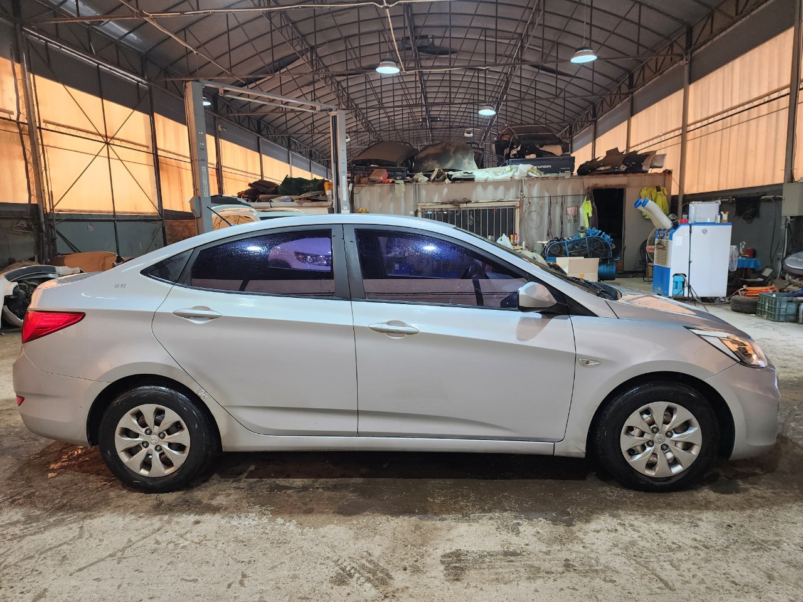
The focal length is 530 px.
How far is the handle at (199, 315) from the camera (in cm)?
264.3
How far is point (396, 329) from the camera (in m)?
2.575
